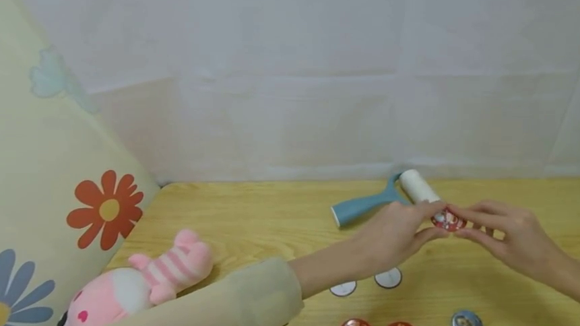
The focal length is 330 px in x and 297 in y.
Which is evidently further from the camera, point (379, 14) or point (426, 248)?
point (426, 248)

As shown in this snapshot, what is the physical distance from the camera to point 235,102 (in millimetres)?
622

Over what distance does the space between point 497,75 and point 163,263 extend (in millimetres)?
626

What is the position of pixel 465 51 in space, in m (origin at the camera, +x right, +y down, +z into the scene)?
(0.279, -0.198, 0.476)

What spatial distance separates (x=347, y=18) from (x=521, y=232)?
1.328ft

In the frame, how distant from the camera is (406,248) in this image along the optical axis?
1.185 ft

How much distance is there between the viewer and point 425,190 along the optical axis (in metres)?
0.606

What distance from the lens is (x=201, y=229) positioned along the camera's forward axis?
662mm

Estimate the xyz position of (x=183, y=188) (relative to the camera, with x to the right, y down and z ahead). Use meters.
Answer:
(-0.216, 0.058, 0.762)

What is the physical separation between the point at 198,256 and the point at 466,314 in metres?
0.408

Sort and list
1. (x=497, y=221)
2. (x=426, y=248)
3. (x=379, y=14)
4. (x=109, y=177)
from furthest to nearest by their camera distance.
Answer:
1. (x=109, y=177)
2. (x=426, y=248)
3. (x=379, y=14)
4. (x=497, y=221)

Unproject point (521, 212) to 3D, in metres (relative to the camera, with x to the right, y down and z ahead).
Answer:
(0.279, 0.069, 0.354)

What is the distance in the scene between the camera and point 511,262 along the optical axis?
347 mm

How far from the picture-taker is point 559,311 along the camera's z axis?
1.381 feet

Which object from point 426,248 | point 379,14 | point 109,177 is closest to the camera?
point 379,14

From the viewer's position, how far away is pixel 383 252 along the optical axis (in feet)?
1.151

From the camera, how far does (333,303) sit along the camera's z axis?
0.502 meters

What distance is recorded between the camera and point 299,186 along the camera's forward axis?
0.723 meters

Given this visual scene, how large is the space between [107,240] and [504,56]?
751 mm

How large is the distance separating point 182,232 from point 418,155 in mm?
445

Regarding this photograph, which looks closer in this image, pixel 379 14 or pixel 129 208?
pixel 379 14

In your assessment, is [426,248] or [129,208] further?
[129,208]

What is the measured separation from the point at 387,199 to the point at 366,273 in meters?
0.277
